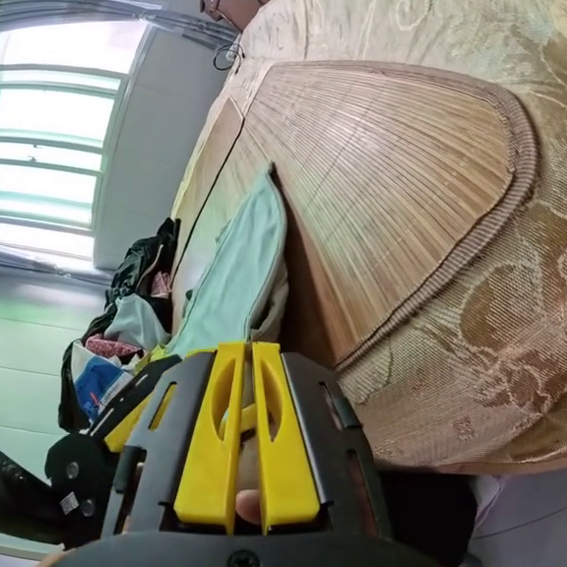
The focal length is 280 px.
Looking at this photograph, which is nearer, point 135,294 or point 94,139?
point 135,294

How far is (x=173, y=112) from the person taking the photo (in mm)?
1896

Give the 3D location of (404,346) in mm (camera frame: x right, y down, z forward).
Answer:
(81, 38, 173)

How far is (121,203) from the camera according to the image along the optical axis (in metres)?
2.312

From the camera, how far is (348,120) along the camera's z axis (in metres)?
0.299

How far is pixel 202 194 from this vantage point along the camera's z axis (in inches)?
39.62

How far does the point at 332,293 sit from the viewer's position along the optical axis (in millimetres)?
250

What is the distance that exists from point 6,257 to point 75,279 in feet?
2.892

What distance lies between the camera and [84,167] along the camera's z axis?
6.863 feet

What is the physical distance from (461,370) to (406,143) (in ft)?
0.589

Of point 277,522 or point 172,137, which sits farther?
point 172,137

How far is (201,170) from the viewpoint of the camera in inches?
46.71

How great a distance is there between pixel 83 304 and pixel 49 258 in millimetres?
688

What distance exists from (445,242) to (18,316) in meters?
3.498

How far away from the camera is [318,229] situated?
11.84 inches

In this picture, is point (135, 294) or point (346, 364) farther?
point (135, 294)

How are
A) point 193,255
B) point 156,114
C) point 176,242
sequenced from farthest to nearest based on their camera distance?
1. point 156,114
2. point 176,242
3. point 193,255

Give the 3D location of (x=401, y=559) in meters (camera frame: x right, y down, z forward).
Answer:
(0.027, 0.052, 0.034)

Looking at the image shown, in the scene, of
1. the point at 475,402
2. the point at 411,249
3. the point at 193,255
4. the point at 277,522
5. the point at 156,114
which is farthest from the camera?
the point at 156,114

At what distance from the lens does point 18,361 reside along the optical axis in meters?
1.809

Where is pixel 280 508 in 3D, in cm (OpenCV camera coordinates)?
(0.1, 5.1, 5.0)

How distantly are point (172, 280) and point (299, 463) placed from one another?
113.6 centimetres

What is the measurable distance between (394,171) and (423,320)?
0.415 feet
